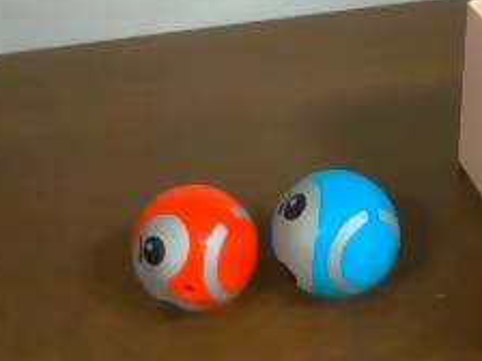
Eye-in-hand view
### Is the left half of the image free of the blue face ball at x=334, y=224?
yes

### After a left-right flip of the image, is the orange face ball at x=196, y=228 to the left or right of the blue face ball at x=334, y=224?
right

